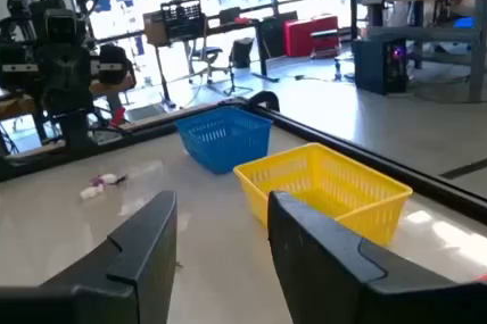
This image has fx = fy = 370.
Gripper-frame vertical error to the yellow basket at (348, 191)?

Down by 0.124 meters

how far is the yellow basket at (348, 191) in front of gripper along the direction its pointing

0.257 meters

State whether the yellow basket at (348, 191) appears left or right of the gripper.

Right

